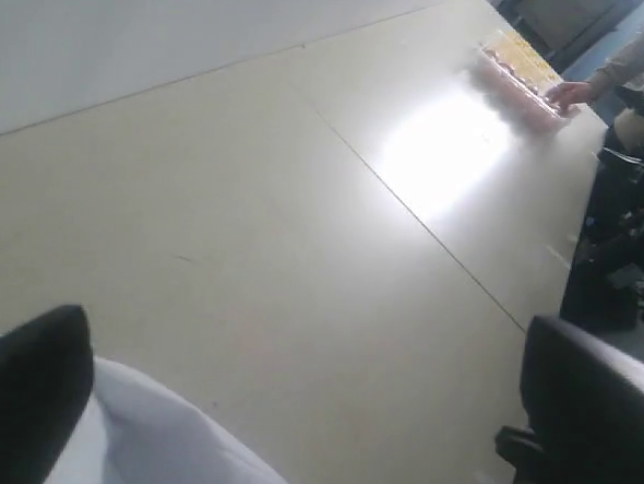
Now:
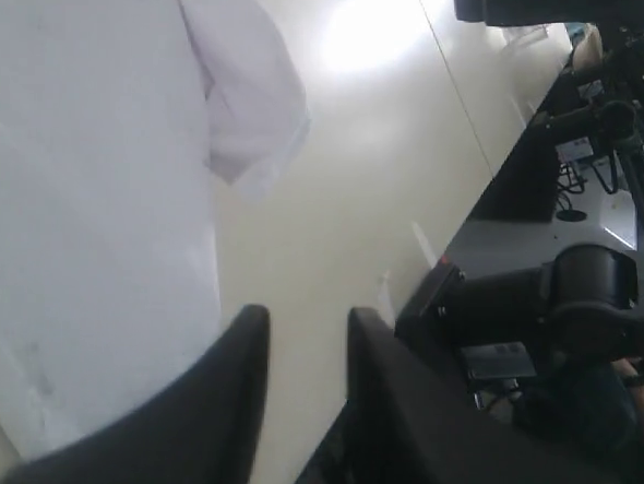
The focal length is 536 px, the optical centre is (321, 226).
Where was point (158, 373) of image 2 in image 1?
out of view
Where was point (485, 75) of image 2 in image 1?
[511, 252]
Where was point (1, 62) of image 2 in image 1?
out of view
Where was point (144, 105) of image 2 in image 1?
out of view
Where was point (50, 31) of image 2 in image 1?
out of view
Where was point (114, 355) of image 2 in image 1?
out of view
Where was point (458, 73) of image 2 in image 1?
[484, 272]
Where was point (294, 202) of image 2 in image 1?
out of view
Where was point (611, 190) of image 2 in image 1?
out of view
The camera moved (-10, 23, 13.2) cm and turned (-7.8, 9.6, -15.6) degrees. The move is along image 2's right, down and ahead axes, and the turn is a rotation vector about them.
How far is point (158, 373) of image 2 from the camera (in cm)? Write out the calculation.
Same point in image 1: out of view, so can't triangulate
Estimated depth ≈ 28.5 cm
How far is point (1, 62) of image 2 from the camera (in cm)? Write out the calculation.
Same point in image 1: out of view, so can't triangulate
Estimated depth ≈ 26.7 cm
